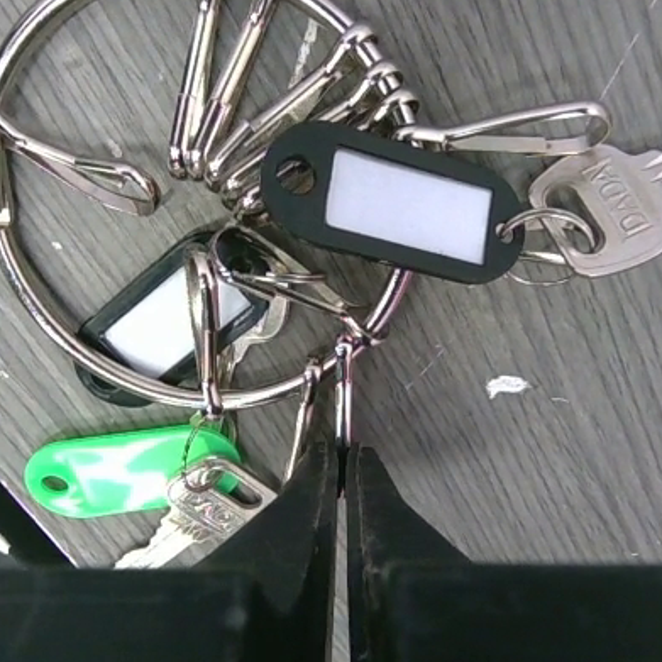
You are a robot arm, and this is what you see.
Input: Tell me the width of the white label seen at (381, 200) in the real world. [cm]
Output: 1.3 centimetres
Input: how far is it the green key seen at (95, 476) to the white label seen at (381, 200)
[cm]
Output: 9.1 centimetres
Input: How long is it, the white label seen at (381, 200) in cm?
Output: 2.7 centimetres
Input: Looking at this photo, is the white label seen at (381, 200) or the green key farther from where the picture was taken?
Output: The green key
